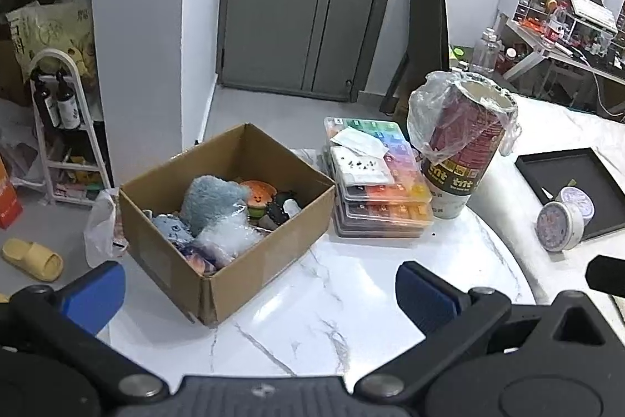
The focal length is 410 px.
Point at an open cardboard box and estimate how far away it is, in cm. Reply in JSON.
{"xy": [266, 257], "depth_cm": 42.1}
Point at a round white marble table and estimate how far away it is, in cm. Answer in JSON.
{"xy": [349, 296], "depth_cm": 47.2}
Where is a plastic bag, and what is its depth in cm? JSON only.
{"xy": [428, 114], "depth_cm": 51.9}
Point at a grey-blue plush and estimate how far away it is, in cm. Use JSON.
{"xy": [208, 198], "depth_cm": 45.4}
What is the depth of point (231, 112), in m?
1.988
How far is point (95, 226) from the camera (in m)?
1.044
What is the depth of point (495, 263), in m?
0.527
